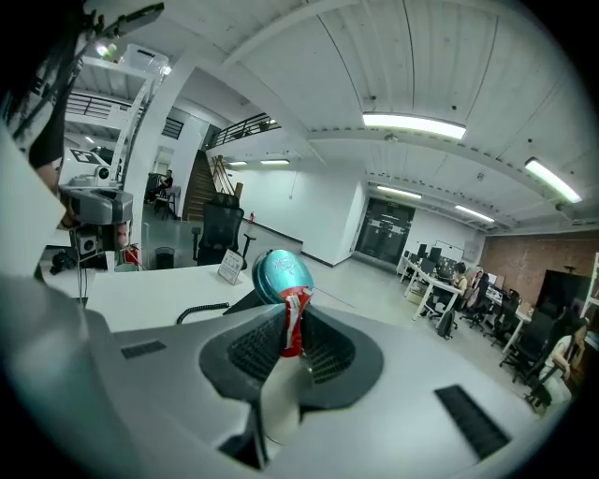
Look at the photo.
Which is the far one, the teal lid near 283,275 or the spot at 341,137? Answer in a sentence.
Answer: Of the teal lid near 283,275 and the spot at 341,137, the more remote from the camera is the spot at 341,137.
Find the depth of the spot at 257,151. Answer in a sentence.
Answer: From the lens, the spot at 257,151 is about 420.8 centimeters away.
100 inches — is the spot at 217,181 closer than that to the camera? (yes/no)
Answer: No
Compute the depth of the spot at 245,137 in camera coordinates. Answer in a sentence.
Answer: The spot at 245,137 sits 363.6 centimeters from the camera.
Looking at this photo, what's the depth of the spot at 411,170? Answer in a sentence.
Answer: Seen from the camera, the spot at 411,170 lies at a depth of 259.4 centimeters.
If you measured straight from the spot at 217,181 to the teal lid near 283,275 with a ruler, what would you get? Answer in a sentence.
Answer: As the crow flies, the spot at 217,181 to the teal lid near 283,275 is 559.2 centimeters.
